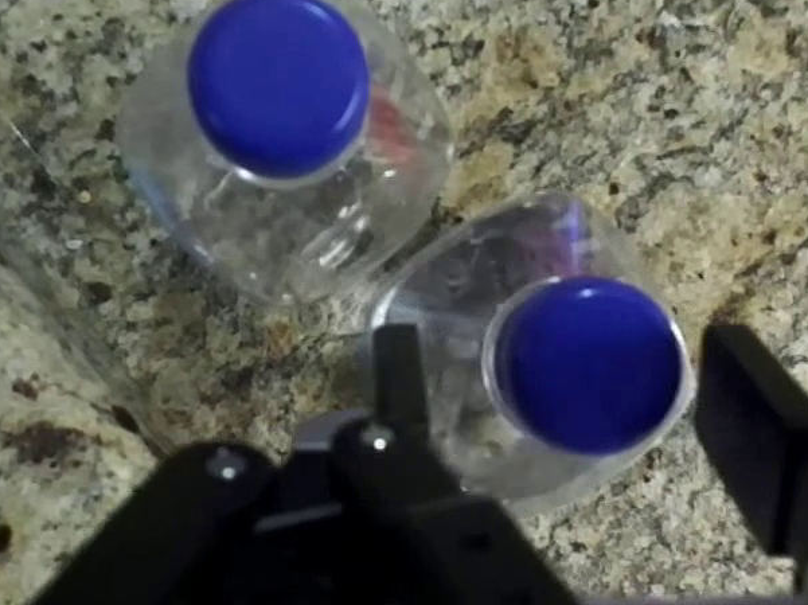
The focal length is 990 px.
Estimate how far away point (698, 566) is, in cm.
34.6
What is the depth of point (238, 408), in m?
0.336
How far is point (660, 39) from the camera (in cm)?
35.1
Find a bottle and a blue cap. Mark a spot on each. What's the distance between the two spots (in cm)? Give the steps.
Bottle: at (554, 355), depth ≈ 16.2 cm
Blue cap: at (280, 79), depth ≈ 15.9 cm
Difference across the image ≈ 6.3 cm
Depth difference = 16.2 - 15.9 = 0.3 cm
Total distance = √(difference across the image² + depth difference²) = √(6.3² + 0.3²) = 6.3 cm
